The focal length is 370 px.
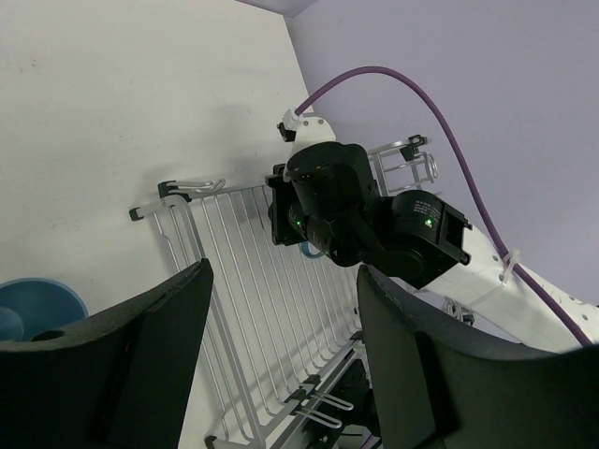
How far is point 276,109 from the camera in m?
0.693

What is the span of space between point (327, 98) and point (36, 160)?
608mm

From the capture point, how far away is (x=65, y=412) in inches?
2.41

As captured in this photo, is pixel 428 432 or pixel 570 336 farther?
pixel 570 336

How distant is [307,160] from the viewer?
332 millimetres

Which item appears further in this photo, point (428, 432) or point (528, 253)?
point (528, 253)

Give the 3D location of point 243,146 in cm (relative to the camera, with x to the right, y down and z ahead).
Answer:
(-8.9, -13.3, 60.3)

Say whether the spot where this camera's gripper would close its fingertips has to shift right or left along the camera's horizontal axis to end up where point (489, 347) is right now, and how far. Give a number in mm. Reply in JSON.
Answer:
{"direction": "right", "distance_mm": 42}

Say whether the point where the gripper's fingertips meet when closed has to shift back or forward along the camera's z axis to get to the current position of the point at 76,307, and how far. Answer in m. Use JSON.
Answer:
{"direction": "forward", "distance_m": 0.128}

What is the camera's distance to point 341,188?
12.85 inches

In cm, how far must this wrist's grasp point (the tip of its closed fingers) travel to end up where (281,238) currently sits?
30.4

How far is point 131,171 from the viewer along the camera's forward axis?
439 millimetres

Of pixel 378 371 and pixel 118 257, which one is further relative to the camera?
pixel 118 257

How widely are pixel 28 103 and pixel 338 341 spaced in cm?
59.8

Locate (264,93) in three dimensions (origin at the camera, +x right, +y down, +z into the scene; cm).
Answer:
(-6.2, -24.6, 67.2)

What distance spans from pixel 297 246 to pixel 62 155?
390 millimetres

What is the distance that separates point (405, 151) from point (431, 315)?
45.4 cm

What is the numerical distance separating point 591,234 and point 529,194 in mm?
118

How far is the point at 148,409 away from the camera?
8.9cm

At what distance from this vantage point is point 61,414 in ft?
0.199

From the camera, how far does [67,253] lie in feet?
1.208

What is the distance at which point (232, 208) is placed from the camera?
0.556 m

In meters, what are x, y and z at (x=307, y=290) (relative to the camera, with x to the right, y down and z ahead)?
(0.017, 0.114, 0.660)

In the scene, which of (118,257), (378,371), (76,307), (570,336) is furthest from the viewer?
(118,257)

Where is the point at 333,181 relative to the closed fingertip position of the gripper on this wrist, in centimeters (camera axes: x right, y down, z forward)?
(3.7, -5.8, 17.2)

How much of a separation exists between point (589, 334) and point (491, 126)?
445 millimetres

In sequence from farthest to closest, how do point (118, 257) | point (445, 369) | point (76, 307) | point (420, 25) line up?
point (420, 25), point (118, 257), point (76, 307), point (445, 369)
